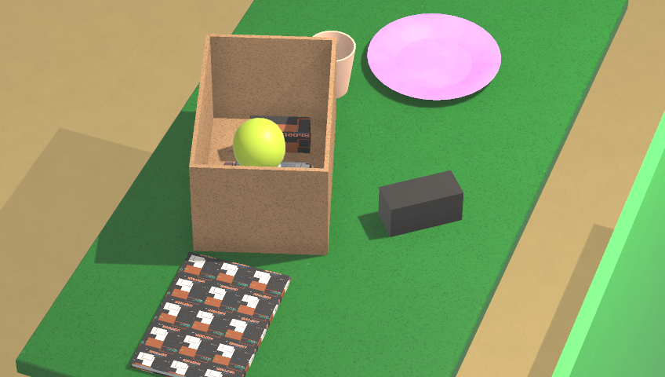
The depth at the block @ (x=420, y=203) is 11 ft.
A straight line from the plate @ (x=434, y=56) to the spot at (x=210, y=276) would be 2 ft long.
Looking through the camera, the plate @ (x=434, y=56) is about 12 ft away.
Weighing the spot at (x=601, y=329) against the spot at (x=446, y=49) for camera distance, the nearer is the spot at (x=601, y=329).
